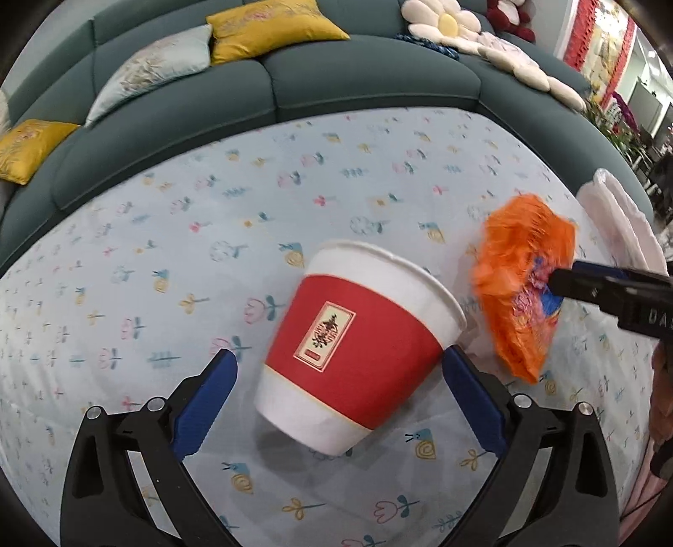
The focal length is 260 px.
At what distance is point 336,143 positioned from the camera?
220mm

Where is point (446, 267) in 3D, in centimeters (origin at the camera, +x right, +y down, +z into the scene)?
(7.0, -0.4, 15.6)

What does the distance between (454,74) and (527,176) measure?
2.180 feet

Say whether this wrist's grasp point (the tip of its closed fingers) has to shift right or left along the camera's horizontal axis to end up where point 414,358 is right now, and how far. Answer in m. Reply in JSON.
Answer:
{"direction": "right", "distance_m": 0.031}

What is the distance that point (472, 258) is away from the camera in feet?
0.528

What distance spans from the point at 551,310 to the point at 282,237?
0.186m

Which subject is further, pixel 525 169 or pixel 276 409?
pixel 525 169

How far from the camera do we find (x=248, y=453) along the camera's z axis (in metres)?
0.102

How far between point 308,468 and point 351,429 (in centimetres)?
4.1

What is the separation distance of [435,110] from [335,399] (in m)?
0.346

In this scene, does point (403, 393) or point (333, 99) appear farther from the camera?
point (333, 99)

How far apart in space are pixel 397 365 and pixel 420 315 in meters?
0.022

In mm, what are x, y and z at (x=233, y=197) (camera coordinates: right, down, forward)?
(-81, -59, 184)

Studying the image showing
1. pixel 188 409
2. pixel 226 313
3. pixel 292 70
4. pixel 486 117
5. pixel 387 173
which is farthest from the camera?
pixel 486 117

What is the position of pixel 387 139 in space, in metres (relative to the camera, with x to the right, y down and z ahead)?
(0.049, -0.132, 0.227)

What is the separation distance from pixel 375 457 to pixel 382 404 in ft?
0.129

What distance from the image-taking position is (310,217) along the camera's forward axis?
174mm

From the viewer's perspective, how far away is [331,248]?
11.4cm

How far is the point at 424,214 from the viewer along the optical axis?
0.586 ft

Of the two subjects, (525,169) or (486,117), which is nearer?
(525,169)

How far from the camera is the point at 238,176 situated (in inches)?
7.72

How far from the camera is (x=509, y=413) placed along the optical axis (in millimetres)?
61

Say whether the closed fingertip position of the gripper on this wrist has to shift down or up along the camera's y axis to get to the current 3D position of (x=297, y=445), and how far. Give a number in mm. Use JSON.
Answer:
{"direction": "down", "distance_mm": 50}

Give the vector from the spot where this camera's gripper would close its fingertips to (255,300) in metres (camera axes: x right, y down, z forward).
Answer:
(-0.047, -0.020, 0.013)

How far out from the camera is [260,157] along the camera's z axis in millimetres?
209

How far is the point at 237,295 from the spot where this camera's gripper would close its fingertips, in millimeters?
64

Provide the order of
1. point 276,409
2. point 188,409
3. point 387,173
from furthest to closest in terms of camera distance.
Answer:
point 387,173 → point 276,409 → point 188,409
